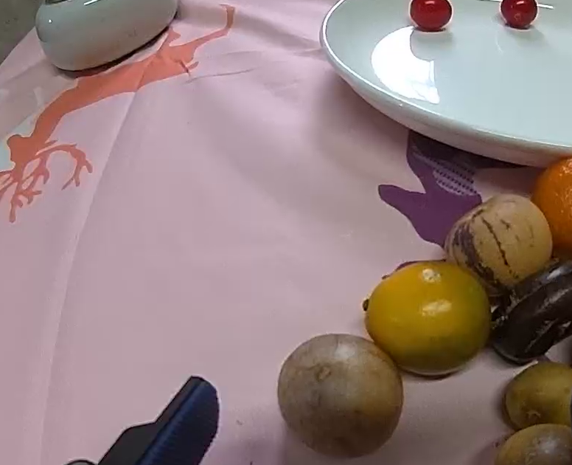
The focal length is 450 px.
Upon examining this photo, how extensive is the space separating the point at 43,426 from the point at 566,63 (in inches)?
14.82

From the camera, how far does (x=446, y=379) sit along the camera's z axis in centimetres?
14.9

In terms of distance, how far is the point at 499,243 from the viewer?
0.462 ft

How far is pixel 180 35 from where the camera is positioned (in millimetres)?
361

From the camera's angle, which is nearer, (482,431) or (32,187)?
(482,431)

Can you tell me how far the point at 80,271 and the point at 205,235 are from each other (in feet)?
0.222

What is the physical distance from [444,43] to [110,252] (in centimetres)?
25.5

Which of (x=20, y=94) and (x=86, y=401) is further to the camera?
(x=20, y=94)

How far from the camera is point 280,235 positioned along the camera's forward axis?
20.4 centimetres

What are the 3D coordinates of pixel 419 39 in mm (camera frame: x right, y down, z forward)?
(90, -140, 295)

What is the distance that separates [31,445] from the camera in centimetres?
15.5

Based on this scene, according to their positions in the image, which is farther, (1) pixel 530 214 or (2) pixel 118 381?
(2) pixel 118 381

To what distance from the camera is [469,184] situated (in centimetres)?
20.5

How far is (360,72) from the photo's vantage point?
25.6cm

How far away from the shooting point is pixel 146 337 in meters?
0.181

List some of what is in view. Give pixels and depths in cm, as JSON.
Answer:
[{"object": "brown round fruit", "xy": [340, 395], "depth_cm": 12.5}, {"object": "lidded white jar", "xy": [107, 7], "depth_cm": 32.4}]

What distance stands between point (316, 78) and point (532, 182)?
0.153 metres

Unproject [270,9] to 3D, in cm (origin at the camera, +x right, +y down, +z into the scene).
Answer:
(-2.2, -19.2, 36.3)
